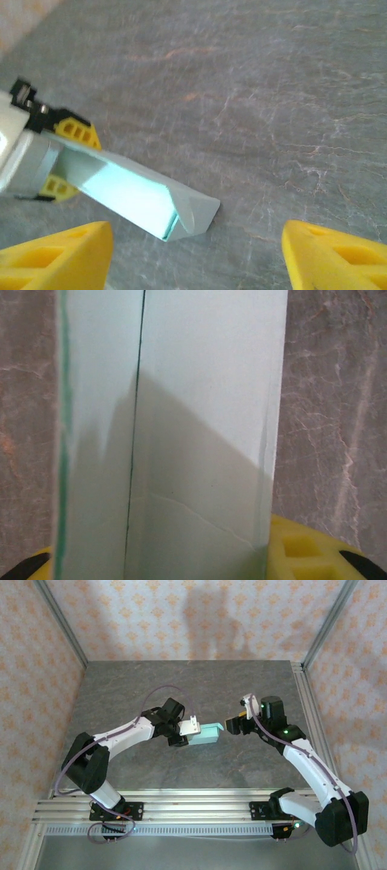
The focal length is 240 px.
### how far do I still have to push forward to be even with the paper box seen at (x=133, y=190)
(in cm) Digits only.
10.1

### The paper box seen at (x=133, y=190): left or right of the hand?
left

